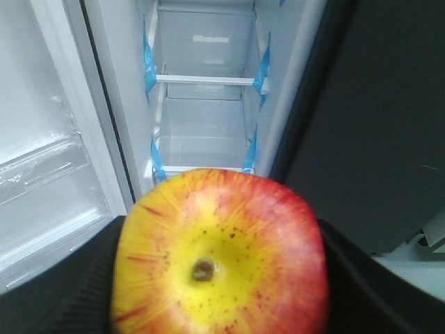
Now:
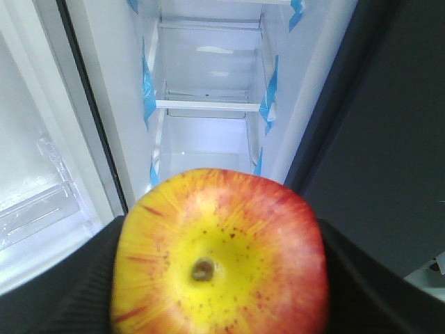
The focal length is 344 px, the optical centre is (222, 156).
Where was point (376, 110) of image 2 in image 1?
[357, 72]
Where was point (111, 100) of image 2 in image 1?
[116, 67]
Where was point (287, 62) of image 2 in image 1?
[278, 36]
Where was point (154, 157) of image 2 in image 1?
[155, 134]
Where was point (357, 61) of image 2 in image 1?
[339, 25]
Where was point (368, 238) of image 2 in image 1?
[356, 205]
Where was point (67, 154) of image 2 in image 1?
[78, 111]
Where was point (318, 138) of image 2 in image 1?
[306, 102]
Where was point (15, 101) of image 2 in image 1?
[32, 58]
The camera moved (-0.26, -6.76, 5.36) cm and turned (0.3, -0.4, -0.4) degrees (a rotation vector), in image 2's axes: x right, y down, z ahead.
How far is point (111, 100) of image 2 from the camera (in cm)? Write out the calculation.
Same point in image 1: (116, 67)
Lens distortion: small
Without the rotation = (116, 67) rotated by (-0.3, 0.4, 0.4) degrees = (119, 68)
Shift in y = 68 - 100 = -32 px
Pixels from centre = 68 - 156 = -88 px
Depth = (focal length × move down - pixels from centre × move ahead) / shift = (344 × (-6.76) - (-88) × 5.36) / (-32) = (-2325.44 - (-471.68)) / (-32) = -1853.76 / (-32) = 57.9 cm
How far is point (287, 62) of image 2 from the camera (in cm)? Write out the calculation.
Same point in image 1: (278, 36)
Lens distortion: small
Without the rotation = (278, 36) rotated by (-0.3, 0.4, 0.4) degrees = (281, 38)
Shift in y = 38 - 62 = -24 px
Pixels from centre = 38 - 156 = -118 px
Depth = (focal length × move down - pixels from centre × move ahead) / shift = (344 × (-6.76) - (-118) × 5.36) / (-24) = (-2325.44 - (-632.48)) / (-24) = -1692.96 / (-24) = 70.5 cm
